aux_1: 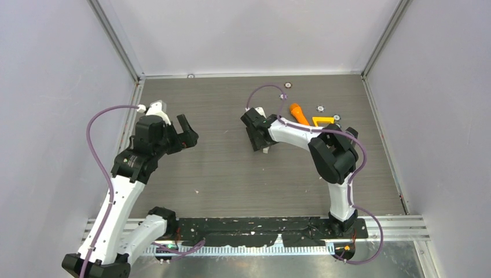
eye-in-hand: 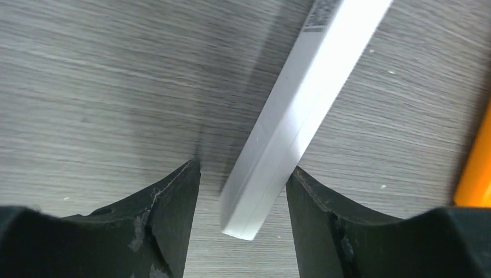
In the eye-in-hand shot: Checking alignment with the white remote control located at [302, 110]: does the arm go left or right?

Pretty sure it's right.

